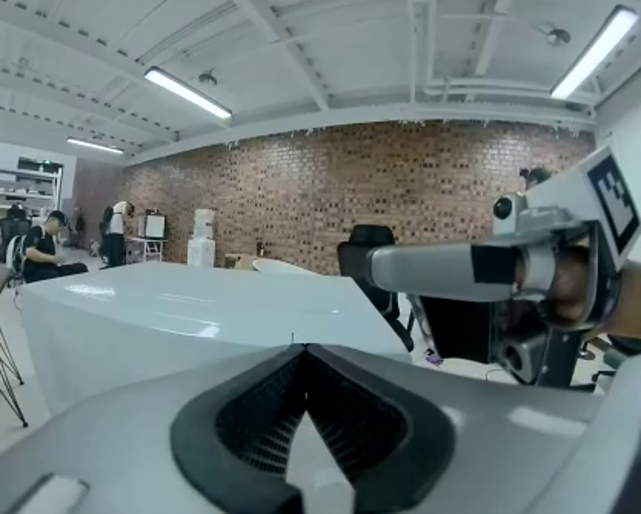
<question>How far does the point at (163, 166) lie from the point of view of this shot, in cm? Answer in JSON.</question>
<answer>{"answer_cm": 393.6}</answer>
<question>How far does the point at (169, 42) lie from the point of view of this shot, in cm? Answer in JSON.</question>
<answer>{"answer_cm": 155.0}</answer>
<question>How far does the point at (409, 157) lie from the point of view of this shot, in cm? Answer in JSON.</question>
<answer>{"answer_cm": 248.6}</answer>
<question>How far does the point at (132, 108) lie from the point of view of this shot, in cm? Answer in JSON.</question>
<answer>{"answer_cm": 272.0}</answer>
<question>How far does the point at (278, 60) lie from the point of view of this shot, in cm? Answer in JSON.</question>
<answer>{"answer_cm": 205.3}</answer>
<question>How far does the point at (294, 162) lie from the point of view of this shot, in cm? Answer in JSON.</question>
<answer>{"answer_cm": 301.5}</answer>
